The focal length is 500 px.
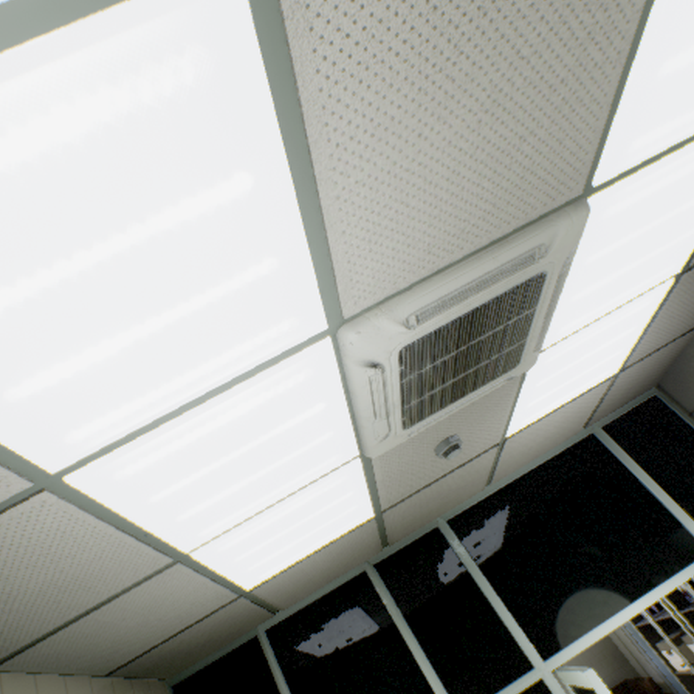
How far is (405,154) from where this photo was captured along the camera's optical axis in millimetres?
1285

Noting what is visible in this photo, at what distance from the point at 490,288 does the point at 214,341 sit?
99 cm

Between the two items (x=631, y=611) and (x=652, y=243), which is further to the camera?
(x=631, y=611)

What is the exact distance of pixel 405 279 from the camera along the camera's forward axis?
5.35ft

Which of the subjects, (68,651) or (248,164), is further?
(68,651)

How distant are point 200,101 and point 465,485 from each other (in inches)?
135

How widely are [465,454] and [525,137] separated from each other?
2.21 m

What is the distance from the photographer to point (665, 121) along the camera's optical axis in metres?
1.77

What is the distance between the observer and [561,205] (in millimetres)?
1819

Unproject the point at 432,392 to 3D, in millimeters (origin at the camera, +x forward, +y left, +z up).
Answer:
(2157, -367, -205)

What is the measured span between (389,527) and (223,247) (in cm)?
292

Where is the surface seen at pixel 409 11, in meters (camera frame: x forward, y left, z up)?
(1.05, -0.12, 0.65)

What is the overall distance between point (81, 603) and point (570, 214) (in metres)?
2.51

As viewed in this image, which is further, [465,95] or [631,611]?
[631,611]

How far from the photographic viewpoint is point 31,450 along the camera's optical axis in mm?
1297

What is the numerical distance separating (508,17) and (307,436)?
1.46 metres

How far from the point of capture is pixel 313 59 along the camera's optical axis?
1.01 m

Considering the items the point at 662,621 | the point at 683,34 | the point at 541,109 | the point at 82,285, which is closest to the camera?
the point at 82,285

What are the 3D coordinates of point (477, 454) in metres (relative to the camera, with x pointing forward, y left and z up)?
(3.42, -0.90, -0.76)

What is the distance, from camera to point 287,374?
1655 millimetres

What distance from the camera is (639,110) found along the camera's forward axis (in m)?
1.65

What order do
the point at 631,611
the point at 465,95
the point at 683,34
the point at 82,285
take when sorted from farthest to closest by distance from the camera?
the point at 631,611 → the point at 683,34 → the point at 465,95 → the point at 82,285

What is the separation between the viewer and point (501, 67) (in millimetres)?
1261
